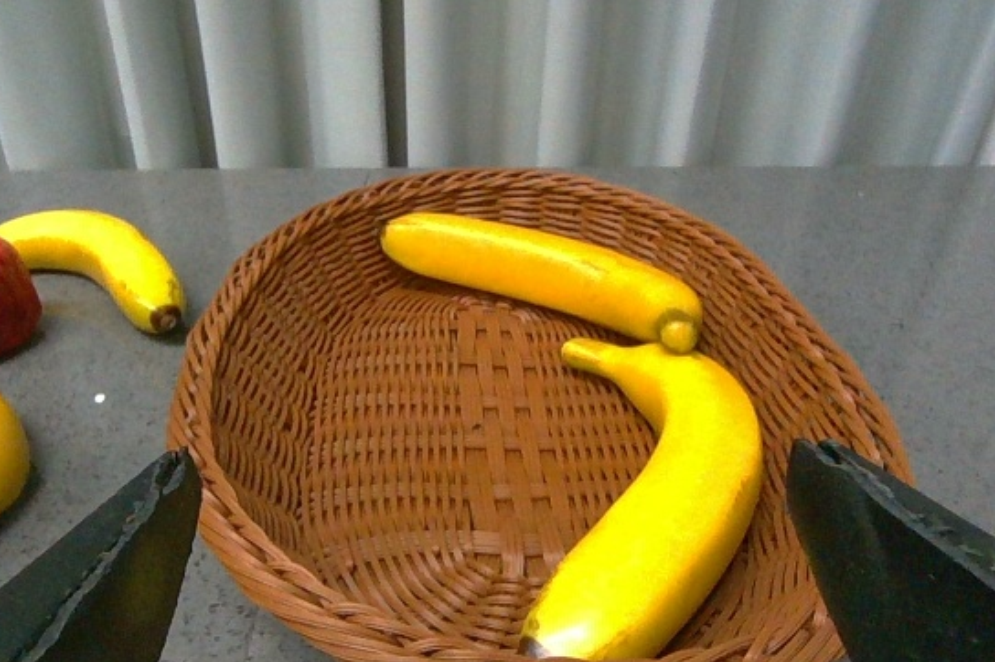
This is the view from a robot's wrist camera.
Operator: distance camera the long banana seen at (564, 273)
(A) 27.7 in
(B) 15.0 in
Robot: (B)
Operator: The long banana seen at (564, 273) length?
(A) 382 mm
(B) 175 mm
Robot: (B)
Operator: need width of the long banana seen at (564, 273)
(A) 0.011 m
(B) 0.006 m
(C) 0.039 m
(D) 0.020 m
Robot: (C)
